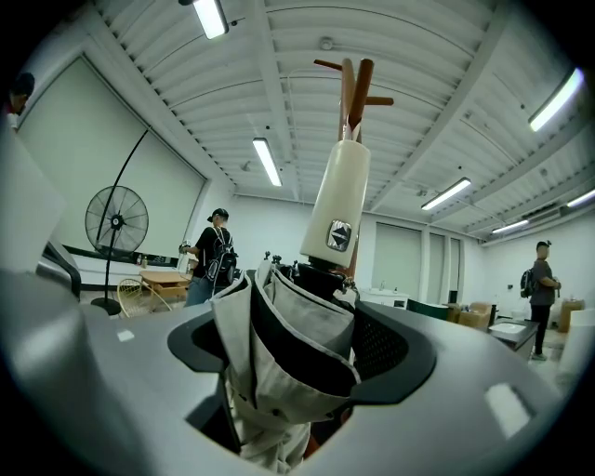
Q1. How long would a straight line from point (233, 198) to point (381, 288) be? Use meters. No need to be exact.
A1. That's roughly 4.57 meters.

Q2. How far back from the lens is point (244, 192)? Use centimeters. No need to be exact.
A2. 373 centimeters.

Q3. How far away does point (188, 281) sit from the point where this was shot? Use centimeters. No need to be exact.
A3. It's 182 centimeters away.

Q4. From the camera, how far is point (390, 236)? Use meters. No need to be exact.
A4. About 3.22 meters from the camera.

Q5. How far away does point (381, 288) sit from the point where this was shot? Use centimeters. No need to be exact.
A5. Estimated at 289 centimeters.

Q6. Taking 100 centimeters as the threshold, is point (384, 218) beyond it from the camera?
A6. Yes

